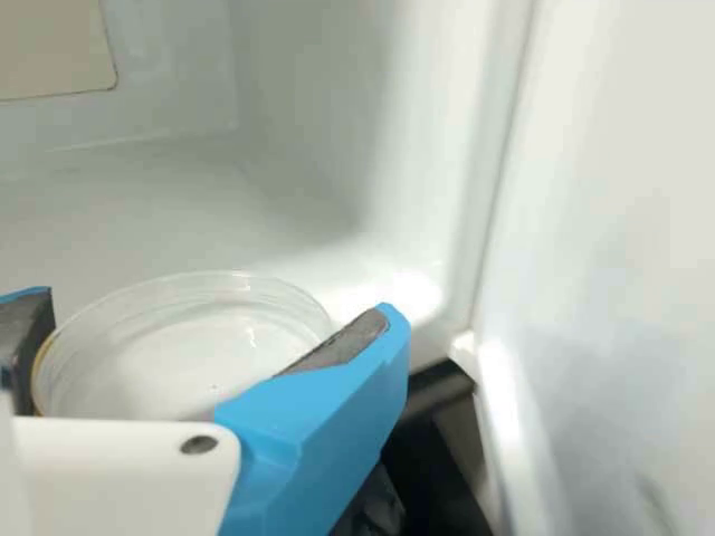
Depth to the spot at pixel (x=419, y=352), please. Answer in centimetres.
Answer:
roughly 24.0 centimetres
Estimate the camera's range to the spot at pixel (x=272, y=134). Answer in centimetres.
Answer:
roughly 35.5 centimetres
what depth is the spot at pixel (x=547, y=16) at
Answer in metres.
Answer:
roughly 0.163 metres
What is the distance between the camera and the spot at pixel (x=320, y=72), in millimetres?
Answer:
roughly 276 millimetres
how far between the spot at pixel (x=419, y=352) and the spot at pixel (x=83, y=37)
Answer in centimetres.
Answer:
roughly 29.1 centimetres
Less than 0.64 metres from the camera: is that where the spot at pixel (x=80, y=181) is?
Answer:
yes
